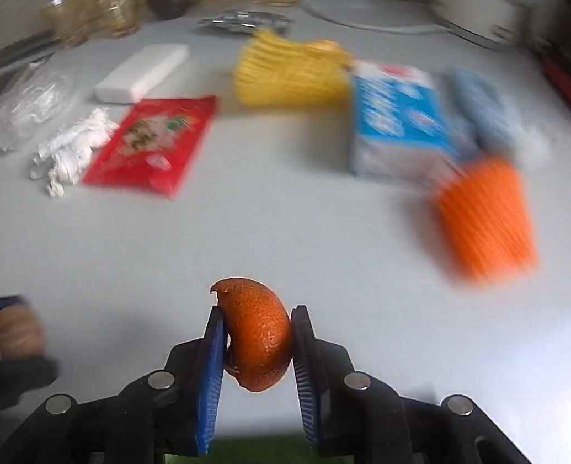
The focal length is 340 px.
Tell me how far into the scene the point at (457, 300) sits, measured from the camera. 19.1 centimetres
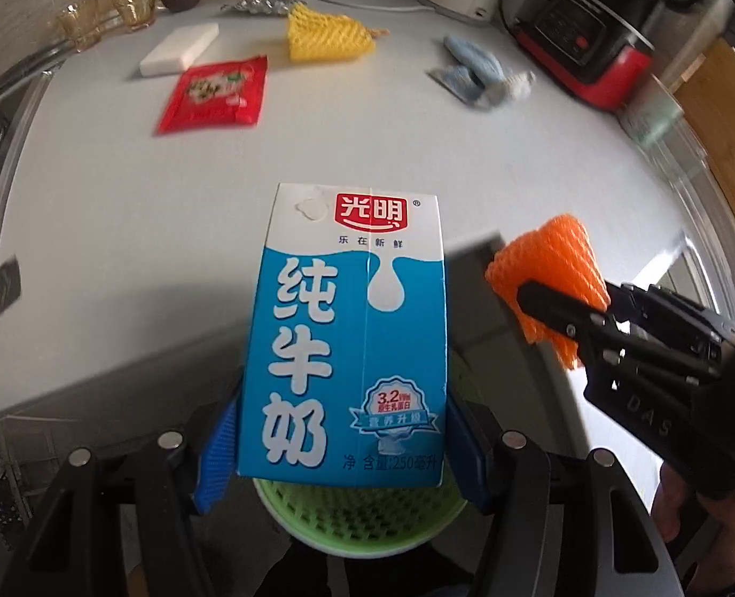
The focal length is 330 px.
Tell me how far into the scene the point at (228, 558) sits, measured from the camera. 74.2 centimetres
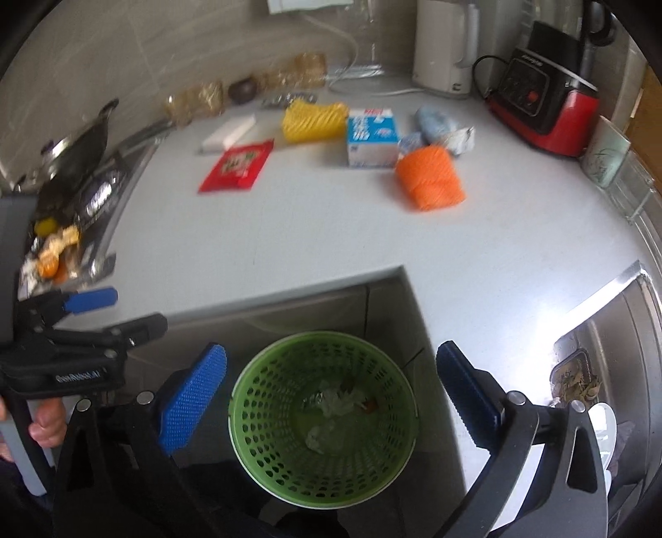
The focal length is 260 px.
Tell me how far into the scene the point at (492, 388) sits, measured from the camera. 6.8 centimetres
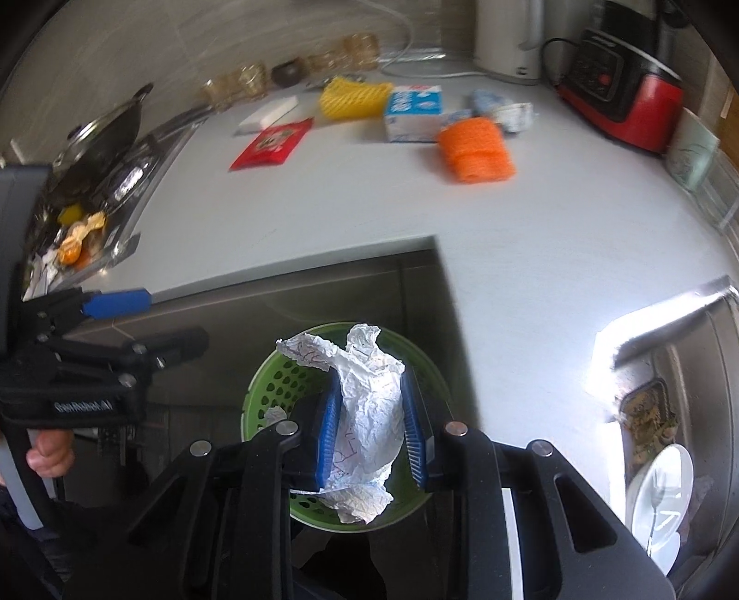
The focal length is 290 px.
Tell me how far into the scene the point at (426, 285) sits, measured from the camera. 30.2 centimetres
